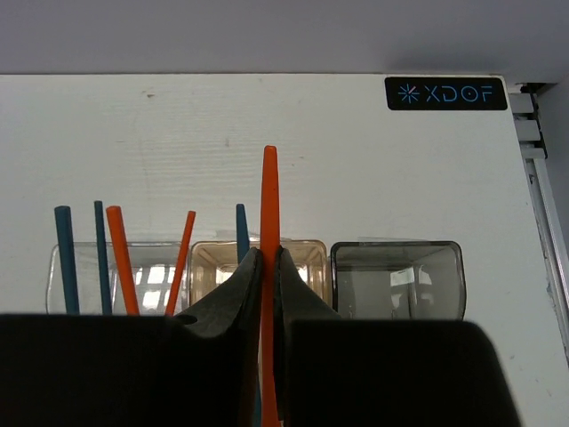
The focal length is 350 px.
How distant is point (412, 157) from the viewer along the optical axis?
296mm

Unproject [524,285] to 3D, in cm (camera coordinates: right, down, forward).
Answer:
(18.9, 5.2, 27.2)

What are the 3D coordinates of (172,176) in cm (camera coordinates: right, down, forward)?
(-9.2, -3.4, 28.4)

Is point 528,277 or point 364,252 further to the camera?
point 528,277

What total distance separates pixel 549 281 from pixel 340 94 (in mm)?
240

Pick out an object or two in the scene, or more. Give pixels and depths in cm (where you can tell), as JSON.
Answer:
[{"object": "upright red-orange utensil", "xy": [269, 191]}, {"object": "orange-tinted bin", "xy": [313, 249], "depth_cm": 21.3}, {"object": "clear bin", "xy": [151, 277]}, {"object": "smoky grey bin", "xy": [397, 285], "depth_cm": 26.7}]

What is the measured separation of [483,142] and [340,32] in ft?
0.509

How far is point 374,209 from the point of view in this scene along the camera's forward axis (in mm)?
283

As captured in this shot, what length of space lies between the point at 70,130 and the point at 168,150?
0.085 metres

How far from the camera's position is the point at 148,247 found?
0.250 meters

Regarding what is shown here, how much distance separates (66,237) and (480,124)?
0.331 meters

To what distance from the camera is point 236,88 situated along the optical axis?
30.5 centimetres

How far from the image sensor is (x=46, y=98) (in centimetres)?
29.6

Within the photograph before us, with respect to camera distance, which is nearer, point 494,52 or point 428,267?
point 428,267

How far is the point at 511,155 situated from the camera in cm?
30.0

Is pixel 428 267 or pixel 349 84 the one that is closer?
pixel 428 267

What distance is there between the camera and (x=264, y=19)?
25.3cm

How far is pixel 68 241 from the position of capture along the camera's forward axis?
198 mm
